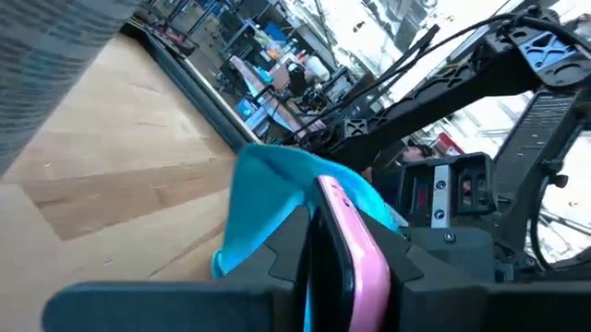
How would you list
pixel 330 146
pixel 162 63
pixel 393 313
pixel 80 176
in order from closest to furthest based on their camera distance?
pixel 393 313 → pixel 80 176 → pixel 330 146 → pixel 162 63

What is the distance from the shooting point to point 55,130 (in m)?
0.233

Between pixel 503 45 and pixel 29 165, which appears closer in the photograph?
pixel 29 165

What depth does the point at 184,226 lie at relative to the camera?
271mm

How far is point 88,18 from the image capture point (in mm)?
89

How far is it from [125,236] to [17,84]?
0.491ft

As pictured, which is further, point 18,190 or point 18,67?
point 18,190

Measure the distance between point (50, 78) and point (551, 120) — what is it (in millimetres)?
343

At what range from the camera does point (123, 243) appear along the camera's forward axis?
20.6cm

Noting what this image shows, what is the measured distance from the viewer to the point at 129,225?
22.2 centimetres

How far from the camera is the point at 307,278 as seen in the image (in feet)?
0.261

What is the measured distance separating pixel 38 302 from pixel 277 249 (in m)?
0.149

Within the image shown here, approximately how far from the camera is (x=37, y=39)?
0.272ft

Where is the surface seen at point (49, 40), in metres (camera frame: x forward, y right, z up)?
(0.085, -0.071, 0.037)

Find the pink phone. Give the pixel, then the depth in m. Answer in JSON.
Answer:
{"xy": [355, 258], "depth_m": 0.064}

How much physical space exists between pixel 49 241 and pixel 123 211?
0.059 metres

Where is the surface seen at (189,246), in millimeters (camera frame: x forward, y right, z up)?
(257, -93, -67)

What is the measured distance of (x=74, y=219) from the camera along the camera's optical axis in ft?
0.626
